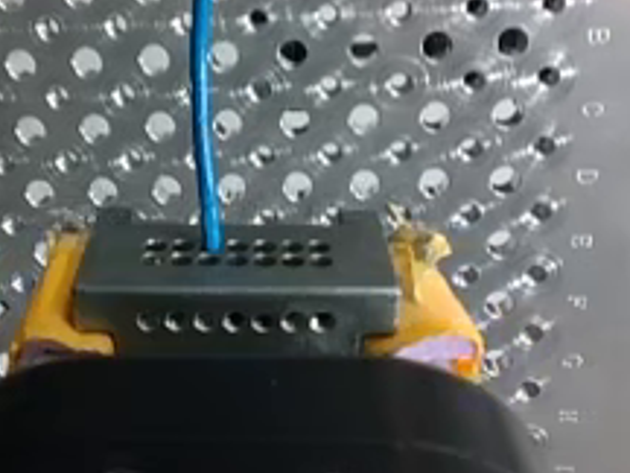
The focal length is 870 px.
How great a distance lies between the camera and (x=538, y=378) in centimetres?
28.8

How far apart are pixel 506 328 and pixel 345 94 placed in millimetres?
90

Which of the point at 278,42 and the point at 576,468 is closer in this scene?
the point at 278,42

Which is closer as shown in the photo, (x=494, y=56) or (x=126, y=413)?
(x=126, y=413)

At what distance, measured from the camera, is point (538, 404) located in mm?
291

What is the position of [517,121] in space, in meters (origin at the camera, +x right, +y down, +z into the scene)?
(0.058, -0.033, 0.257)

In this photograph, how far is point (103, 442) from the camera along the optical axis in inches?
3.00

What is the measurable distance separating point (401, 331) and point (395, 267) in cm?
1.1

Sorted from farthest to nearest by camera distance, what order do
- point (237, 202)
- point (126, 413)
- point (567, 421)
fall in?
point (567, 421), point (237, 202), point (126, 413)

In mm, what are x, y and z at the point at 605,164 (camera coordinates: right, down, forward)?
(83, -21, 261)

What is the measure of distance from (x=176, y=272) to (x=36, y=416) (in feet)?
0.129

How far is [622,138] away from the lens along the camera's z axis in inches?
10.17

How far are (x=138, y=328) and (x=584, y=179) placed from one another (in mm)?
183

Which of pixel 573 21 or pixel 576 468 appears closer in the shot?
pixel 573 21

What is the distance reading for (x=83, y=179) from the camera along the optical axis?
0.264 metres

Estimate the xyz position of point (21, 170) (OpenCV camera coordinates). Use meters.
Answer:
(-0.091, -0.020, 0.264)

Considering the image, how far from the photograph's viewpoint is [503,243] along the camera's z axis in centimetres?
27.2

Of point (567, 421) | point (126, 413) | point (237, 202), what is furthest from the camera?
point (567, 421)

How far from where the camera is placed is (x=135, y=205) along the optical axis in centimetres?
26.8

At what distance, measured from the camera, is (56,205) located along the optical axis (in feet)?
0.878

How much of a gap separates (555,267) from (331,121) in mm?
82

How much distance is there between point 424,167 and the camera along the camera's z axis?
26.2cm
